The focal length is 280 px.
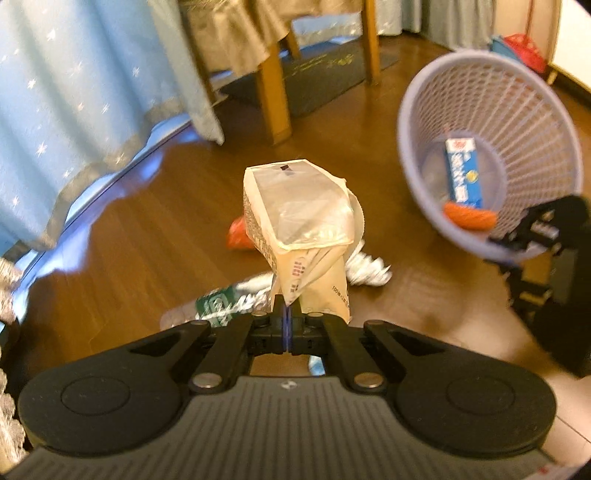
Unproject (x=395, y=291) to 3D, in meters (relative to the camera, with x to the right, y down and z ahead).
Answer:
(0.153, 0.076, 0.373)

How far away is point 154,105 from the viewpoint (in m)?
0.637

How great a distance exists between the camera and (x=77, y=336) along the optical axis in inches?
15.97

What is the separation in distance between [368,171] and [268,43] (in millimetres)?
300

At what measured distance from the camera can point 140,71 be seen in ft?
1.801

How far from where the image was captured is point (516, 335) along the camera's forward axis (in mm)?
295

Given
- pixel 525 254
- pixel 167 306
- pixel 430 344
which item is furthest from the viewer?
pixel 167 306

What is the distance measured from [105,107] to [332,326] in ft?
2.240

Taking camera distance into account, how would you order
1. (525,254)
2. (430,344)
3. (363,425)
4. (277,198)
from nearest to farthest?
(363,425), (430,344), (277,198), (525,254)

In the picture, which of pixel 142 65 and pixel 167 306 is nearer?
pixel 167 306

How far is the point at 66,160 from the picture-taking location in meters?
0.512

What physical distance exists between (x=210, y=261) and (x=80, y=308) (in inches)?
12.35

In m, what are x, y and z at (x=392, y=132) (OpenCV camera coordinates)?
(0.238, -0.242, 0.575)

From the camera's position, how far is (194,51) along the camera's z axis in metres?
0.489

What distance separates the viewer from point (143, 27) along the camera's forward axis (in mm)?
463

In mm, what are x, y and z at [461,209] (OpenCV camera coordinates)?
(241, -40, 333)

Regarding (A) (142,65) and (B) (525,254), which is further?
(A) (142,65)

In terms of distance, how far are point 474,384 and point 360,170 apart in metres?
0.506

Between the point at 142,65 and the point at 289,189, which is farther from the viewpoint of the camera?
the point at 142,65

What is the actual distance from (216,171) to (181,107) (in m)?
0.261

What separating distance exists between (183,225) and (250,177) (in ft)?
1.345

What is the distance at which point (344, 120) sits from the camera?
2.039ft

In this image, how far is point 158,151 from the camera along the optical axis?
0.678 metres
